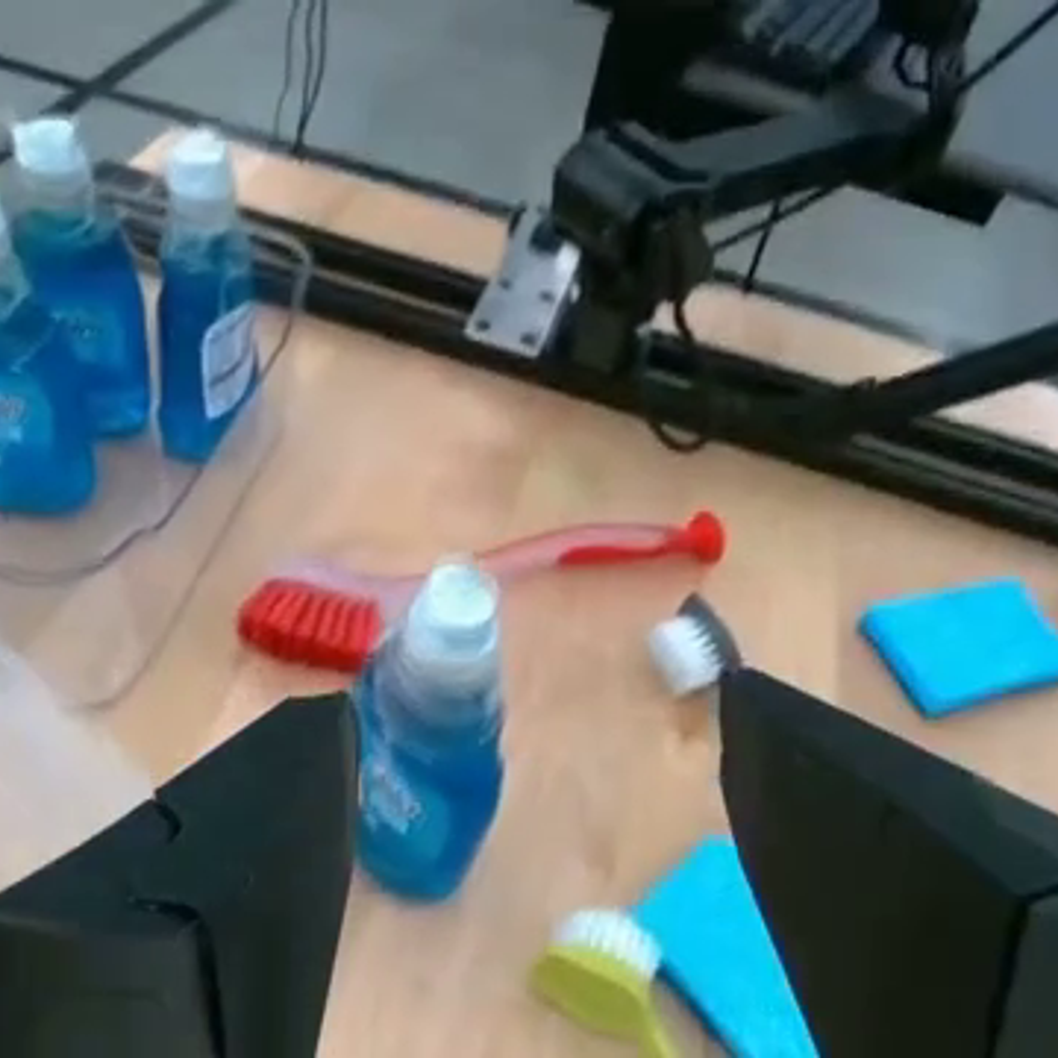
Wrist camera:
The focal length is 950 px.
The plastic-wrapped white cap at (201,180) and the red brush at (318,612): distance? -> It's about 0.202 metres.
